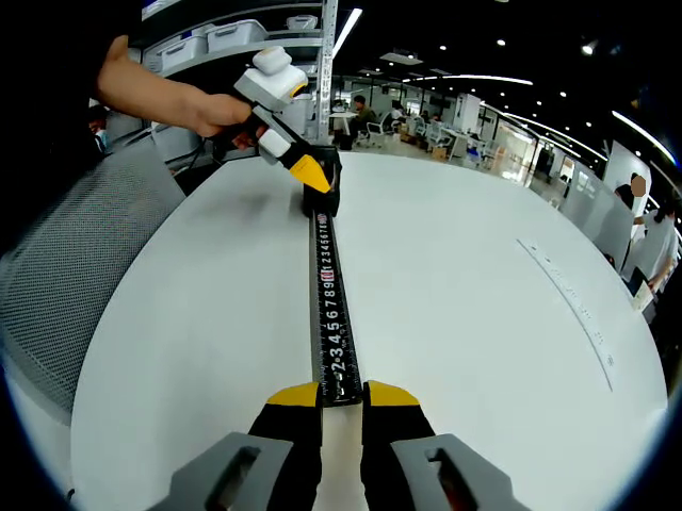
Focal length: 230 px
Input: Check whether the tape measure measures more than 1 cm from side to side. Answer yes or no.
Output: Yes
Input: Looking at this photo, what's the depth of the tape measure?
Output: 12.3 cm
